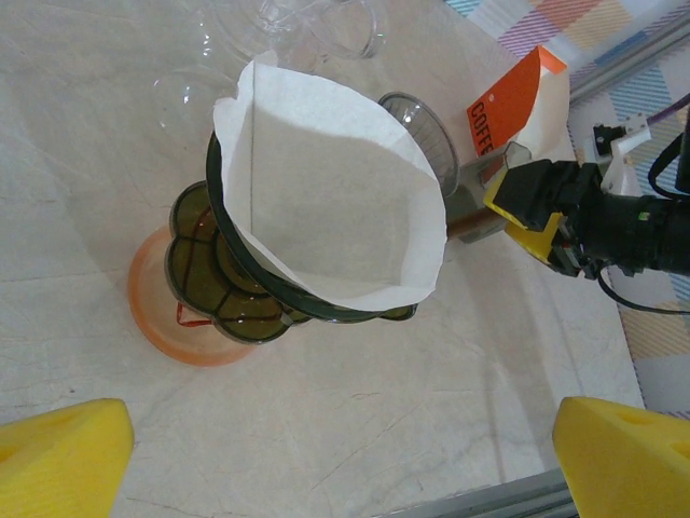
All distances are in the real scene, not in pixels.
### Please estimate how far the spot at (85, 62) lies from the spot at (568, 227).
Approximately 39.1 cm.

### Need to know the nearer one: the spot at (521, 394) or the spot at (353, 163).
The spot at (353, 163).

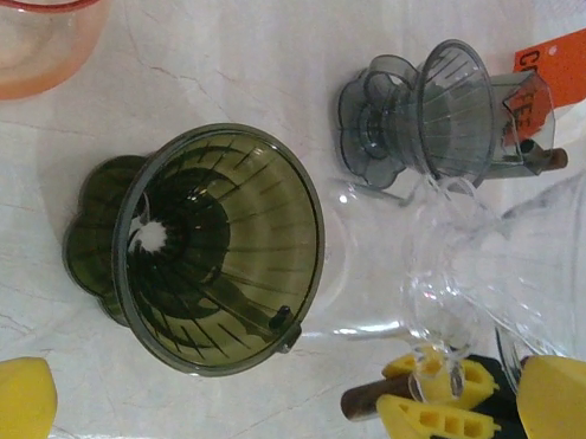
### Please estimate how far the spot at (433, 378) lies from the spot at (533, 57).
Approximately 43.4 cm.

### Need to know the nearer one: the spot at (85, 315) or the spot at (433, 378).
The spot at (85, 315).

